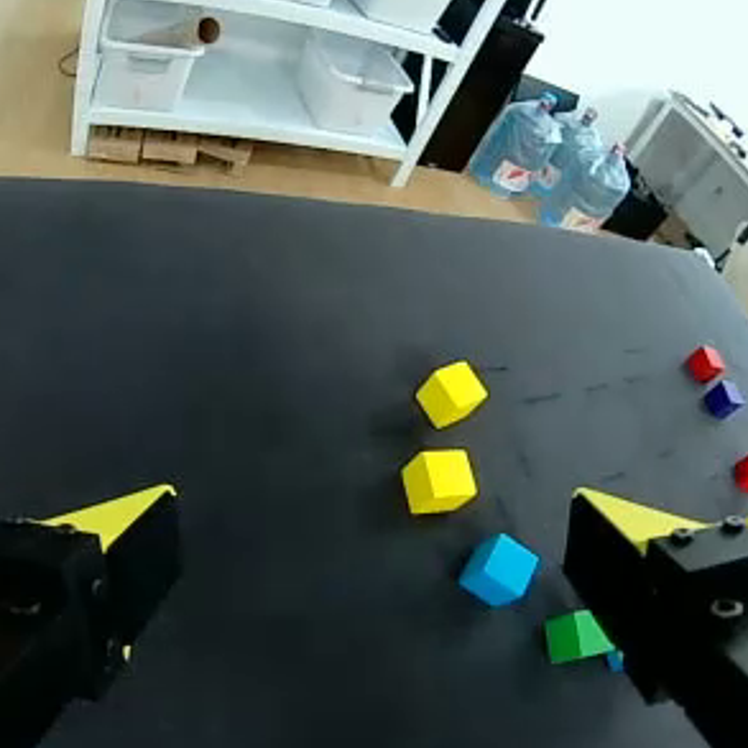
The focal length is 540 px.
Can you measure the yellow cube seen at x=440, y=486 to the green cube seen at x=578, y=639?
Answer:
About 12.9 centimeters.
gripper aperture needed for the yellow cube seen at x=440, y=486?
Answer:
About 3.8 centimeters.
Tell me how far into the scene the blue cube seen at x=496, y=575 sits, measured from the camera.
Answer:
About 26.4 centimeters.
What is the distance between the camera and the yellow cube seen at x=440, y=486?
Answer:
About 29.2 centimeters.
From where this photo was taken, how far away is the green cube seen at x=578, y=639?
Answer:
About 25.1 centimeters.
